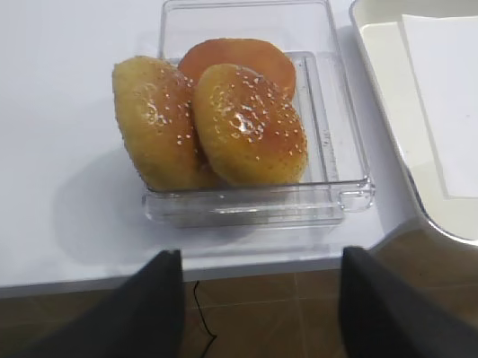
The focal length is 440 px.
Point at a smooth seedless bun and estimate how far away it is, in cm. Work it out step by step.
Position in the image: (237, 56)
Edge pixels: (186, 53), (293, 72)
Size in pixels = sqrt((293 - 186)^2 + (72 - 53)^2) = 109 px
Physical size ≈ 8.8 cm
Distance from the camera = focal length * physical size / size in pixels = 440 * 8.8 / 109 = 35.5 cm
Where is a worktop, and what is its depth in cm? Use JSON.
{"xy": [48, 108], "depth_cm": 36.2}
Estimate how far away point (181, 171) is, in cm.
25.2
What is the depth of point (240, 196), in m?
0.261
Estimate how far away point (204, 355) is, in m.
1.108
